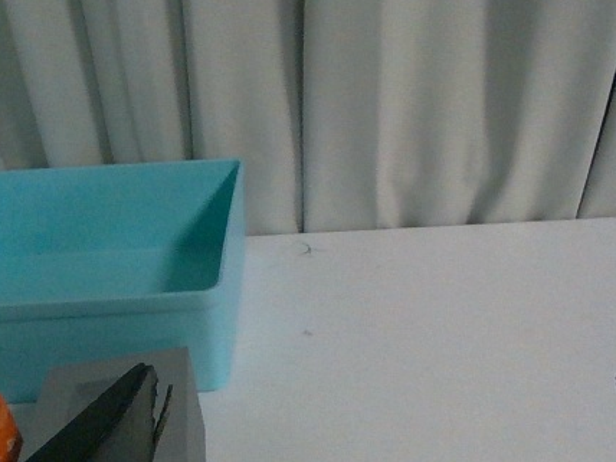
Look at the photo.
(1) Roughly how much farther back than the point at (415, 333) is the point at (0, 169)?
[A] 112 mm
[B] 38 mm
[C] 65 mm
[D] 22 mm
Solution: [A] 112 mm
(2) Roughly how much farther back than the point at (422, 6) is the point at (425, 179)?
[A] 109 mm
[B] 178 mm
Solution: [A] 109 mm
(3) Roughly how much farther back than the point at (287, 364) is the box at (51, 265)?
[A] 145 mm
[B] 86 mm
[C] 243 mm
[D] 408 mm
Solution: [A] 145 mm
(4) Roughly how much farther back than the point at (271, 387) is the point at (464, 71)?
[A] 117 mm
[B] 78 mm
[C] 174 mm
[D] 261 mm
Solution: [A] 117 mm
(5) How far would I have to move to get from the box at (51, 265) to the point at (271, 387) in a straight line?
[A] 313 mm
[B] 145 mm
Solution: [A] 313 mm
